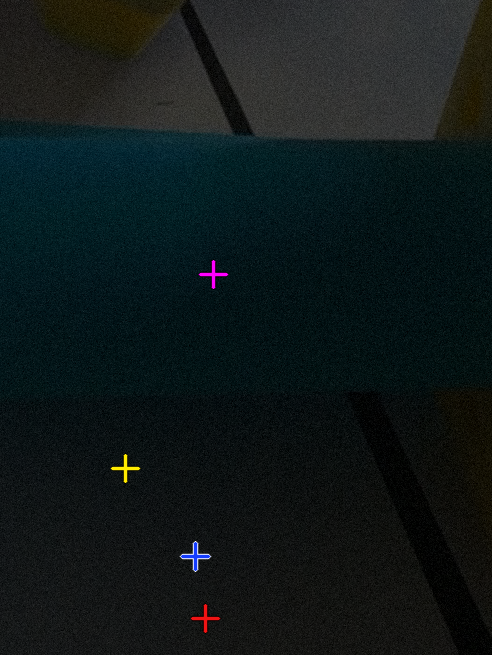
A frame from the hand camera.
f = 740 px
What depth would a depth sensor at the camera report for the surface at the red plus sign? That's 0.075 metres.
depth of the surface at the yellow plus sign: Maybe 0.086 metres.
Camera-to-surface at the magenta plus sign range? 0.059 metres, roughly.
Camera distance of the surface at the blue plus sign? Maybe 0.079 metres.
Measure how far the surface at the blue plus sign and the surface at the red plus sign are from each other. About 0.007 metres apart.
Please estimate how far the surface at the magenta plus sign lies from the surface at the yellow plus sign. That's roughly 0.036 metres.
